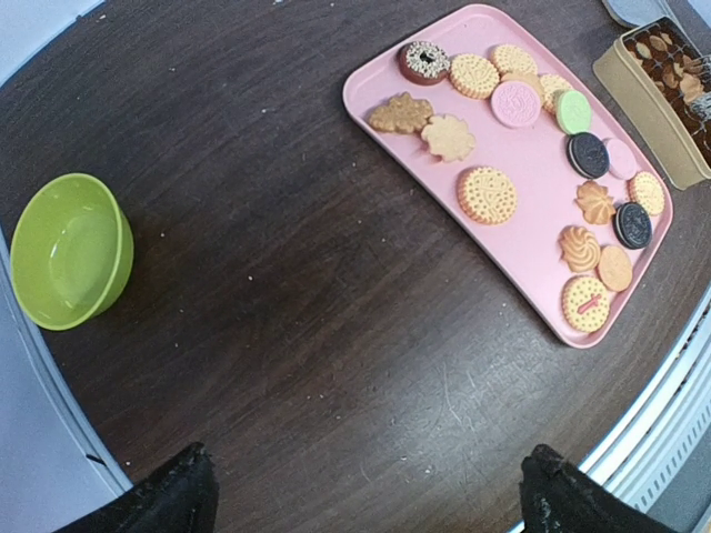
tool tip to the green bowl seen at column 72, row 241 along axis (mm) = 166
TCP centering move for the green bowl seen at column 72, row 241 (mm) = 241 to the left; 14 up
fingers to the pink tray seen at column 524, row 249 forward along the approach axis (mm) = 208
